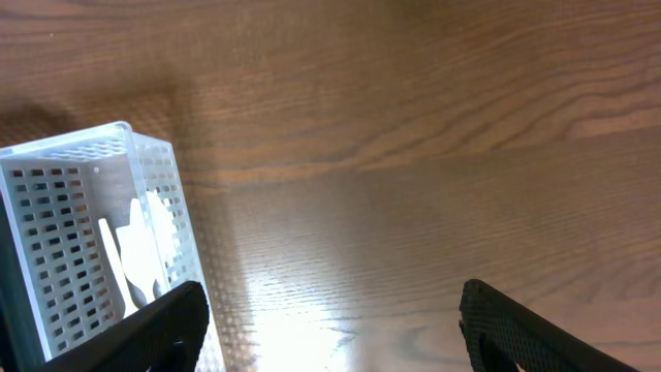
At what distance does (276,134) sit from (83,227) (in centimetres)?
22.6

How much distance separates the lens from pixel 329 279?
368 millimetres

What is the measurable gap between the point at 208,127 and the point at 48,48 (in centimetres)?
19.7

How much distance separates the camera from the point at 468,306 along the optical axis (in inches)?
3.58

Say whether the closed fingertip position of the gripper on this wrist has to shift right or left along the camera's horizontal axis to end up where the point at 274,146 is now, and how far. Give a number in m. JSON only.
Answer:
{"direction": "left", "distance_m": 0.057}

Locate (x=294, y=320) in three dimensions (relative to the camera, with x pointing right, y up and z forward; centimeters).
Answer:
(-3.6, -15.2, 37.3)

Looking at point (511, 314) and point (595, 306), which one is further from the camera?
point (595, 306)

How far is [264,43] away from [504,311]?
0.348 meters

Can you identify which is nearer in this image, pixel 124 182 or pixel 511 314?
pixel 511 314

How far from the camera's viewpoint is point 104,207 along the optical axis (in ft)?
1.203

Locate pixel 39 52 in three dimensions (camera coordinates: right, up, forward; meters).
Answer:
(-0.316, 0.145, 0.365)

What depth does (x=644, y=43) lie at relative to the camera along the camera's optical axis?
34.0 centimetres

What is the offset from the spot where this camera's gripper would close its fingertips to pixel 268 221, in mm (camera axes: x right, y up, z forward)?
(-65, -6, 272)

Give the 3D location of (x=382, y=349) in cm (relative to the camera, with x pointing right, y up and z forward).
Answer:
(6.1, -18.4, 37.1)

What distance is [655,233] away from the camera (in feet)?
1.152

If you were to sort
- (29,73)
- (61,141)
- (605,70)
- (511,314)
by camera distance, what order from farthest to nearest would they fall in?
(29,73) → (605,70) → (61,141) → (511,314)

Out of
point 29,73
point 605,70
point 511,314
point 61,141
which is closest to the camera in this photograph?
point 511,314

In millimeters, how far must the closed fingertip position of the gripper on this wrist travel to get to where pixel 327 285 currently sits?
284

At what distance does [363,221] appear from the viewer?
0.363m

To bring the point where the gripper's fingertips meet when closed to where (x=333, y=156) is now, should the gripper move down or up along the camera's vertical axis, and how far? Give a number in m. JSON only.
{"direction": "up", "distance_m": 0.065}

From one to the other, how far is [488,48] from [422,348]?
1.084ft

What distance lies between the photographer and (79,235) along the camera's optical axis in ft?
1.127

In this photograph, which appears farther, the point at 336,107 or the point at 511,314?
the point at 336,107

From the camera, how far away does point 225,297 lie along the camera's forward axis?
1.227 ft

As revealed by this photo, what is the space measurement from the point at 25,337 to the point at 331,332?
334 mm

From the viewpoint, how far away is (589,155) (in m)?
0.349

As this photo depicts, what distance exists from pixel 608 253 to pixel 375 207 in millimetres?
254
